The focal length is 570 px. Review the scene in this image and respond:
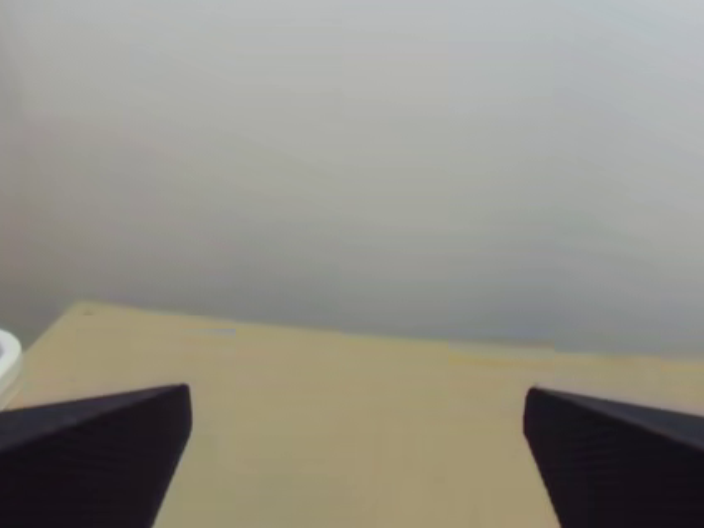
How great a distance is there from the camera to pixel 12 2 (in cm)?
59.8

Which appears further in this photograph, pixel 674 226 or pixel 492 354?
pixel 674 226

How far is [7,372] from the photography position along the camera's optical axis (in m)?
0.365

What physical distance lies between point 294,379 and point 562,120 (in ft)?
1.500

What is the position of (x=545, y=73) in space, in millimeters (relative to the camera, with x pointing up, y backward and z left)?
(231, -643, -235)

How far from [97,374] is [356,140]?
0.398 metres

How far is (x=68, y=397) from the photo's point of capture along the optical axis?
0.365 meters

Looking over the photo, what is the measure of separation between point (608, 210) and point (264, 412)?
52.3 centimetres

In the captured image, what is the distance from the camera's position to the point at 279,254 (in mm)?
695

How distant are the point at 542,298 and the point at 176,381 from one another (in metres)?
0.489

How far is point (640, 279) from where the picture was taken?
718mm

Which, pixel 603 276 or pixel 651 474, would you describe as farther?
pixel 603 276

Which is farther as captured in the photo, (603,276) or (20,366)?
(603,276)

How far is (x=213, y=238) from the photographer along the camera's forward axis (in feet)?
2.254

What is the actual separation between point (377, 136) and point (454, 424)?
14.48 inches

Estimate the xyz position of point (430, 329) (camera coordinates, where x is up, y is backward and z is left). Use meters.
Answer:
(-0.084, -0.727, -0.101)

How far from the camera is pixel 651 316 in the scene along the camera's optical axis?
733 millimetres

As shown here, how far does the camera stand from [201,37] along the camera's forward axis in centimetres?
62.3

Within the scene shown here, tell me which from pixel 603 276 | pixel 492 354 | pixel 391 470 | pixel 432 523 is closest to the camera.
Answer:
pixel 432 523

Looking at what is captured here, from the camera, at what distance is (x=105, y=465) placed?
7.3 cm

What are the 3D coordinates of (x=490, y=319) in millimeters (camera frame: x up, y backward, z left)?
(-72, -725, -179)

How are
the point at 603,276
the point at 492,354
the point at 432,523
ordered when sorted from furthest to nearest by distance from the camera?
the point at 603,276 → the point at 492,354 → the point at 432,523

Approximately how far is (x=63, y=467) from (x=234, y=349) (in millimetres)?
431
